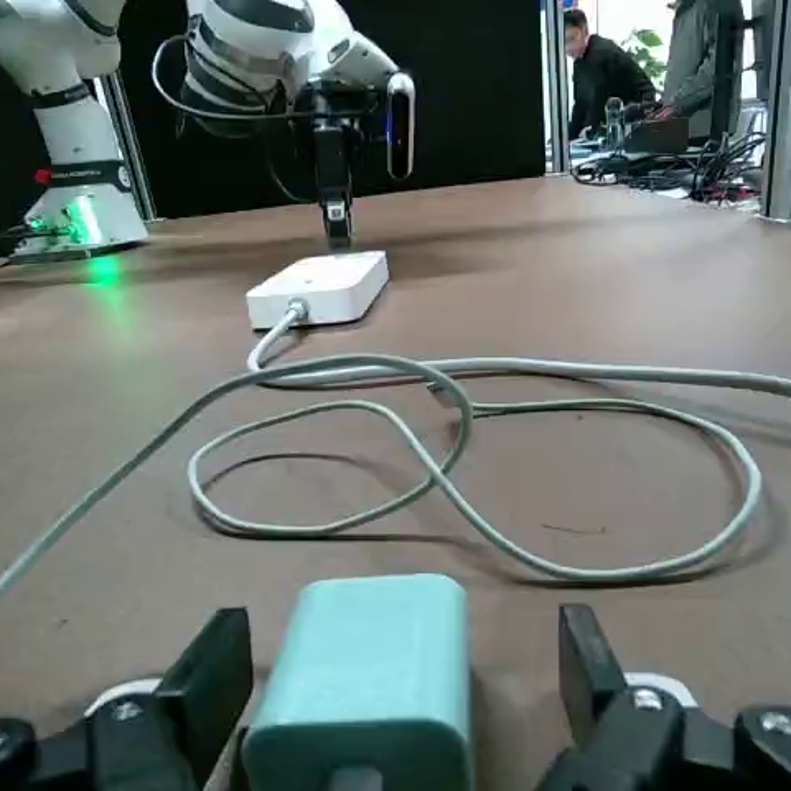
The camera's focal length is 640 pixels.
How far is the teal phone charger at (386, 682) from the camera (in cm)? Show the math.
True span ≈ 4.1 cm
Edge pixels: (267, 682), (470, 682)
Span in the image = 470 - 267 = 203 px
Depth = focal length × true span / span in the image = 640 × 4.1 / 203 = 12.9 cm
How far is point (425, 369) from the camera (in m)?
0.321
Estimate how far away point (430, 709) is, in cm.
11.7
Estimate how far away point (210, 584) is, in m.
0.199
